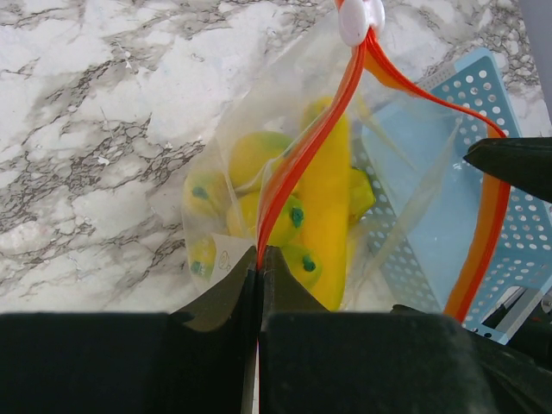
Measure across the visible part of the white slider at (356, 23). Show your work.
Real size ~ 1.6 cm
Endpoints: (339, 23), (384, 23)
Size in pixels = 384 - 339 = 45 px
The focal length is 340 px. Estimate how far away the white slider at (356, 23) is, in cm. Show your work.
Depth = focal length * real size / size in pixels = 340 * 1.6 / 45 = 12.1 cm
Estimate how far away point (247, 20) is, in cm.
33.5
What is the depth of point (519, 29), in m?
0.524
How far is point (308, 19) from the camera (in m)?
0.365
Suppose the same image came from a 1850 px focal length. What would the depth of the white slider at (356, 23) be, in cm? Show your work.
Depth = focal length * real size / size in pixels = 1850 * 1.6 / 45 = 65.8 cm
